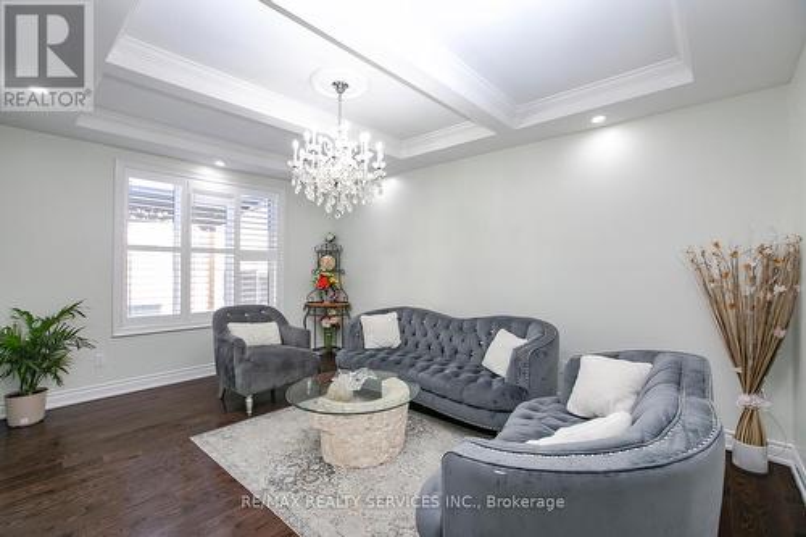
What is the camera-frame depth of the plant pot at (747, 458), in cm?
253.3
